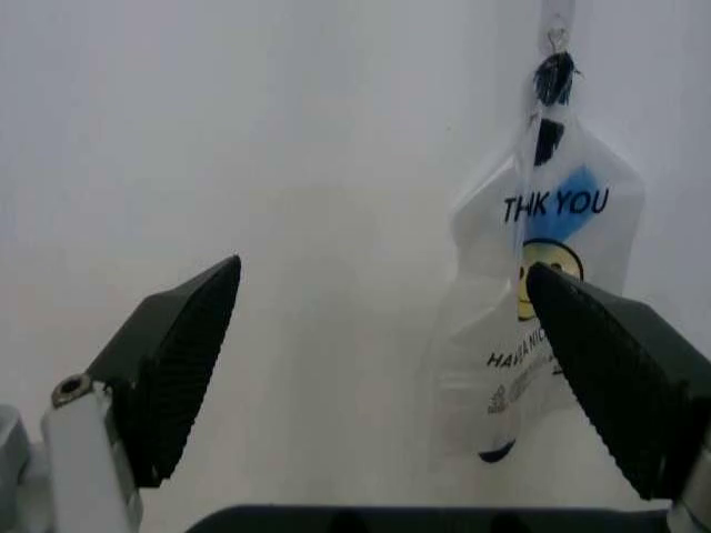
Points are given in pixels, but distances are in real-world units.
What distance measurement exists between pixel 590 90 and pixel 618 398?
49.0cm

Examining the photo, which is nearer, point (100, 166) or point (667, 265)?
point (100, 166)

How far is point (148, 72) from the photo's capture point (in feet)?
1.365

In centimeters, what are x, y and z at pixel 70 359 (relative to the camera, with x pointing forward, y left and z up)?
(48.8, 38.6, -9.5)

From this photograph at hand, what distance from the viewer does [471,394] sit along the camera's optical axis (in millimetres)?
552

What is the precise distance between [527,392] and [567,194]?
23.5cm

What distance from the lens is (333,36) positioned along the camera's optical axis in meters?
0.424

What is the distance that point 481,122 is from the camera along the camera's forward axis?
463 mm

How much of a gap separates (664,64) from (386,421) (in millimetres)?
521

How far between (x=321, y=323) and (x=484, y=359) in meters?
0.244

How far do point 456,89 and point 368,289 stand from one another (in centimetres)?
22.4

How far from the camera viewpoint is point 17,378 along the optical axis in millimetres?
488

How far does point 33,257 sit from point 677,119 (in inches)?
33.56

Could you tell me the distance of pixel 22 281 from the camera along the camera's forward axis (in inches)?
18.08

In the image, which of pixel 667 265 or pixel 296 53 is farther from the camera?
pixel 667 265

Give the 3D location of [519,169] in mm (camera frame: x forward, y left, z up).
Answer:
(474, -218, 96)

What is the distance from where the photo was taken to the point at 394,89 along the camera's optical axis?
0.444m

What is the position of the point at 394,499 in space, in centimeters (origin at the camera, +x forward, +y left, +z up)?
(58.4, -6.7, -28.3)

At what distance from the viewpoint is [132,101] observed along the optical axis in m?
0.422

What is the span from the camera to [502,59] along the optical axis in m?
0.447
